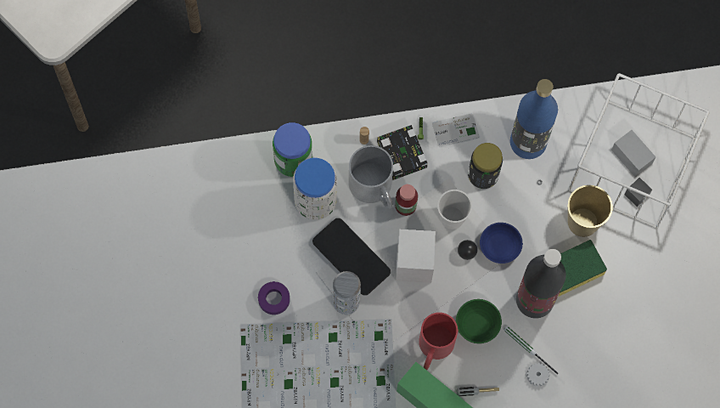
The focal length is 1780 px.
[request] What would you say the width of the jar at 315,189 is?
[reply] 0.08 m
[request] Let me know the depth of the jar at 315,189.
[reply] 3.43 m
